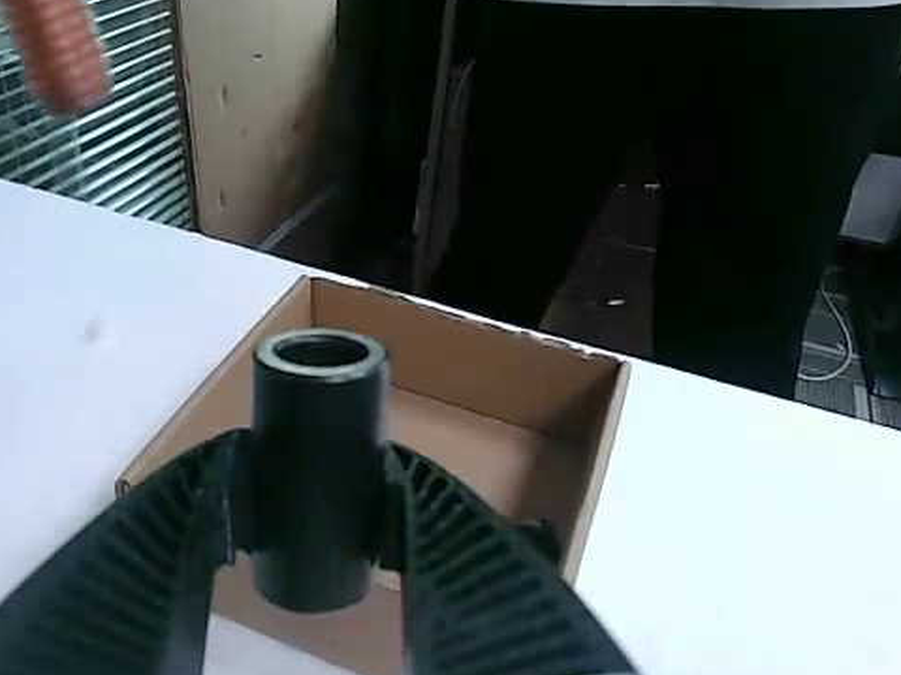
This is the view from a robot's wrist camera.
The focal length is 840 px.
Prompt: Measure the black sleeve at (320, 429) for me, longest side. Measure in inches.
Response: Approx. 1.9 in

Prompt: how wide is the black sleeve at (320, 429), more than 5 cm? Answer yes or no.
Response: No

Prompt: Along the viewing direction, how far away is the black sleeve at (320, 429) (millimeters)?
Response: Approx. 129 mm

